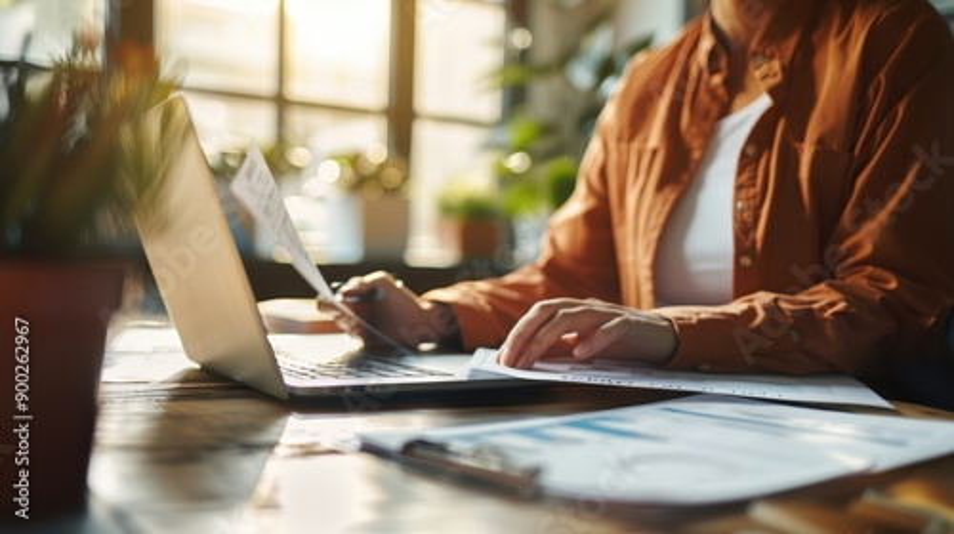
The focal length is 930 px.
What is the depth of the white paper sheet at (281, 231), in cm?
72.8
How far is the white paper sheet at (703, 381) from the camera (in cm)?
72.6
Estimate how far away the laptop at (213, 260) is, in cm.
68.0
